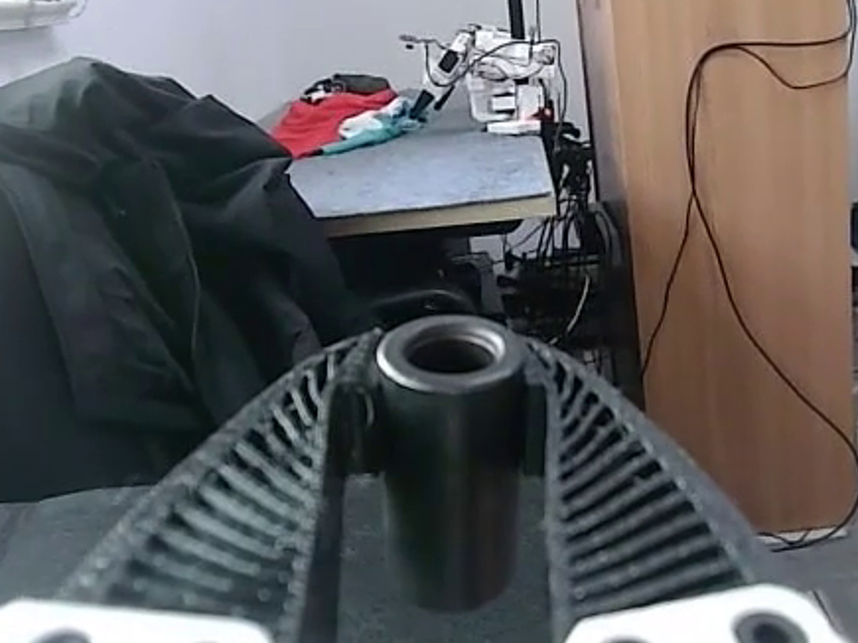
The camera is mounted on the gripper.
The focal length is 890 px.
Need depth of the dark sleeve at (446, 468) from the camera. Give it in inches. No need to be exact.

Its depth is about 5 inches.

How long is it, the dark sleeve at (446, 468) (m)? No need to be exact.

Estimated 0.04 metres.

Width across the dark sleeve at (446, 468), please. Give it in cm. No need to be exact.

Close to 2 centimetres.

